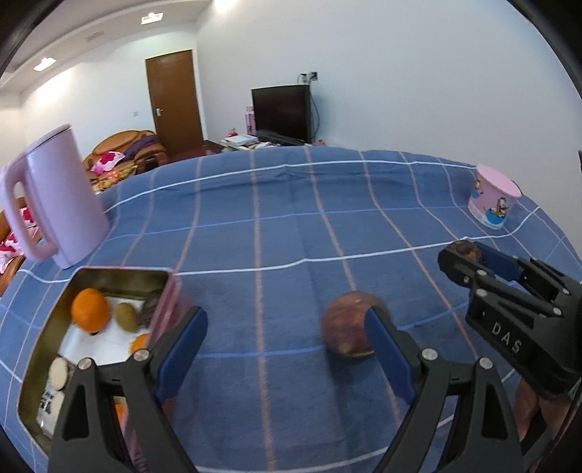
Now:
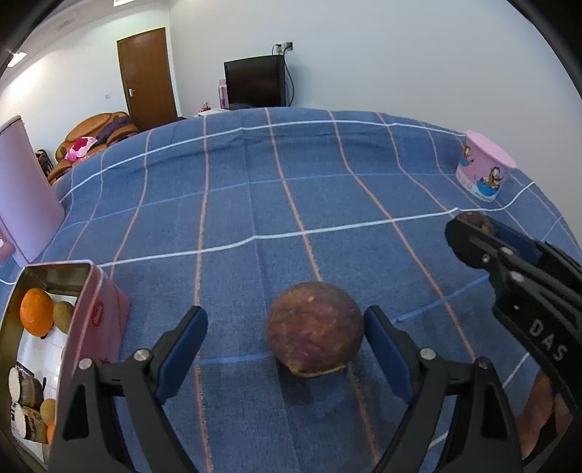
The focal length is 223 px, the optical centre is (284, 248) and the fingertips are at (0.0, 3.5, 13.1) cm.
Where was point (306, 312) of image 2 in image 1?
[355, 308]
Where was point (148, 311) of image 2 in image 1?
[214, 315]
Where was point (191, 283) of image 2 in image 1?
[253, 294]
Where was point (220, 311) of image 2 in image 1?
[280, 315]
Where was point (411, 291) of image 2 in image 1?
[426, 303]
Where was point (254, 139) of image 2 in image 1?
[297, 175]
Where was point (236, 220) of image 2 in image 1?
[287, 245]
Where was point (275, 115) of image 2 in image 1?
[314, 154]
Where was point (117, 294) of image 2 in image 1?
[186, 300]
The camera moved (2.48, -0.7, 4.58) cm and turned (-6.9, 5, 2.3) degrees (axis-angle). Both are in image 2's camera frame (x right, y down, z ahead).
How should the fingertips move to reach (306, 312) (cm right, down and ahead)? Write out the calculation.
In image 1: (355, 308)
Lens distortion: too large to triangulate
Estimated depth: about 9.5 cm
Right of the camera = (x - centre x) * depth / focal length = (306 - 284) * 9.5 / 223 = 0.9 cm
Down from the camera = (y - centre y) * depth / focal length = (312 - 248) * 9.5 / 223 = 2.7 cm
From the fingertips = (right, down, depth) - fingertips = (0.9, 2.7, 9.5) - (0.0, 3.5, 13.1) = (0.9, -0.8, -3.6) cm
Is that point where the fingertips would close? maybe
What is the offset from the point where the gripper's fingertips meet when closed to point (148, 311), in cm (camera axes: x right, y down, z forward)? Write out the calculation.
In image 1: (214, 315)
Lens distortion: too large to triangulate
Estimated depth: about 13.6 cm
Right of the camera: about -10.0 cm
Down from the camera: about 4.6 cm
From the fingertips = (right, down, depth) - fingertips = (-10.0, 4.6, 13.6) - (0.0, 3.5, 13.1) = (-10.0, 1.1, 0.5) cm
Is that point where the fingertips would close? no
